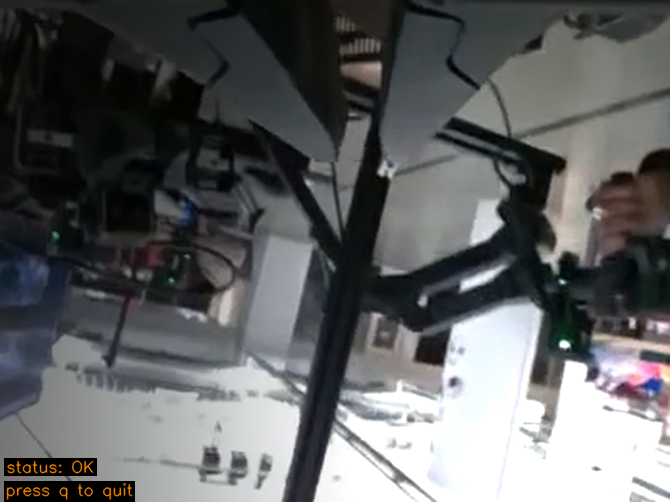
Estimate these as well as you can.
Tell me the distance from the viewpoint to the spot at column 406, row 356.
The z-distance from the camera to the spot at column 406, row 356 is 5.33 m.
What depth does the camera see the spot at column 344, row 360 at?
The image puts the spot at column 344, row 360 at a depth of 0.79 m.
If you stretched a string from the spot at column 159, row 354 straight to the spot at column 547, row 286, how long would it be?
The direct distance between the spot at column 159, row 354 and the spot at column 547, row 286 works out to 4.67 m.
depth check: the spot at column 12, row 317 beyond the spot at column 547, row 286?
yes
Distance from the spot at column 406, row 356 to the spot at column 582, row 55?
Straight-line distance, the spot at column 582, row 55 to the spot at column 406, row 356: 3.43 m.
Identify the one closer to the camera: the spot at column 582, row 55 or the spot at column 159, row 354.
Comparing the spot at column 582, row 55 with the spot at column 159, row 354, the nearer to the camera is the spot at column 582, row 55.
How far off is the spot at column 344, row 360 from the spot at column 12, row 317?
Taking depth into account, the spot at column 12, row 317 and the spot at column 344, row 360 are 0.94 m apart.
